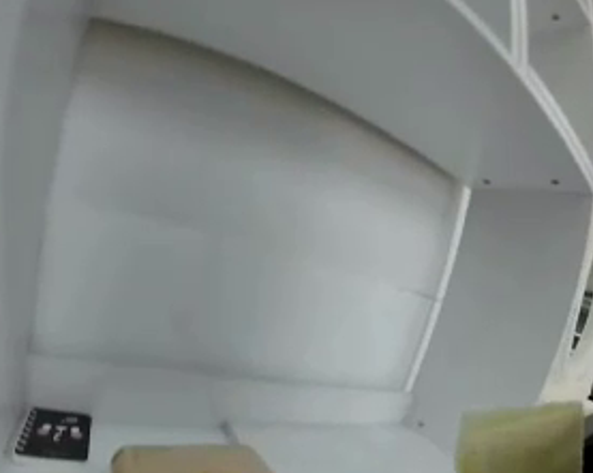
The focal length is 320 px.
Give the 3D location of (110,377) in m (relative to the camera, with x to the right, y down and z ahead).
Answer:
(-0.236, 0.174, 0.337)

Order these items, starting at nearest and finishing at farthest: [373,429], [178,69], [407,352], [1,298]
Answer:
[1,298]
[178,69]
[373,429]
[407,352]

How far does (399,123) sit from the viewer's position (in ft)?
1.671

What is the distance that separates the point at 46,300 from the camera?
12.51 inches

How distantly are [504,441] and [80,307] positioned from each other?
0.432 metres

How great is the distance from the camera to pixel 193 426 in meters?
0.388

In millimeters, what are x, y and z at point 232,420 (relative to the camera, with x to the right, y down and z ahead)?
(-88, 273, 421)

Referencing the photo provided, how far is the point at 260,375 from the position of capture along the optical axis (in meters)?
0.467

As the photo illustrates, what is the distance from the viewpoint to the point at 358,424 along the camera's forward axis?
1.765 feet

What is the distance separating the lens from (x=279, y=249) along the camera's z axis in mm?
484

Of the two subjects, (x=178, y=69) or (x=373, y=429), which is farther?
(x=373, y=429)

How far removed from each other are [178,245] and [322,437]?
14.73 inches

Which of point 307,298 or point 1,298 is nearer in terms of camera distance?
point 1,298

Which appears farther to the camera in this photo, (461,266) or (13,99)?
(461,266)

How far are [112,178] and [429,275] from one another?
58.3cm

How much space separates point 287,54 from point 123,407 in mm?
500

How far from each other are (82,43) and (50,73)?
4.97 inches

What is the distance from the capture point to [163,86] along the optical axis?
0.394m

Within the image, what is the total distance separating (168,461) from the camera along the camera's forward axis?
0.787 ft

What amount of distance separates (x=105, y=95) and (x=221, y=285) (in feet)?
0.957

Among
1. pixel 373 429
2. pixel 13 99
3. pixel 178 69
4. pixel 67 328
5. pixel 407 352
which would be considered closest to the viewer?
pixel 13 99

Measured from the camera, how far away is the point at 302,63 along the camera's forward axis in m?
0.413

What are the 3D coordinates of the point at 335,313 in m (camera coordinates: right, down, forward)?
(0.067, 0.126, 0.539)
